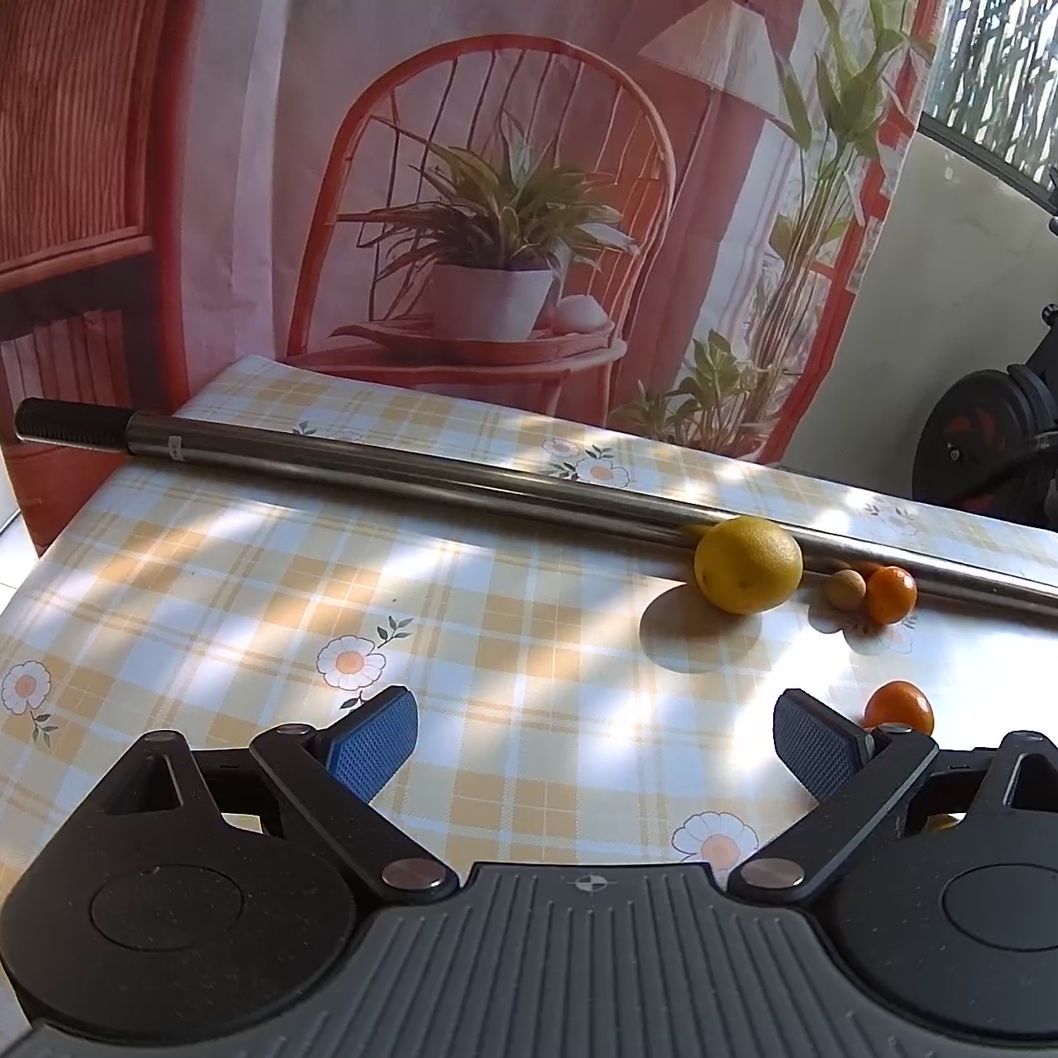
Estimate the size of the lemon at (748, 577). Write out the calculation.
True size ≈ 5.1 cm
Opposite edges: (748, 516), (748, 613)
Apparent size = 613 - 516 = 97 px
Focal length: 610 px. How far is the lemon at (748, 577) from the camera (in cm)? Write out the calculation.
Distance from the camera = focal length * true size / apparent size = 610 * 5.1 / 97 = 32.1 cm
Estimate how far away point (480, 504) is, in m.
0.34
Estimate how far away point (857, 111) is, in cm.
64.7
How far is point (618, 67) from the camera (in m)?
0.46
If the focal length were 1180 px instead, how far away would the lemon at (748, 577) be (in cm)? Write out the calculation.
Distance from the camera = focal length * true size / apparent size = 1180 * 5.1 / 97 = 62.0 cm
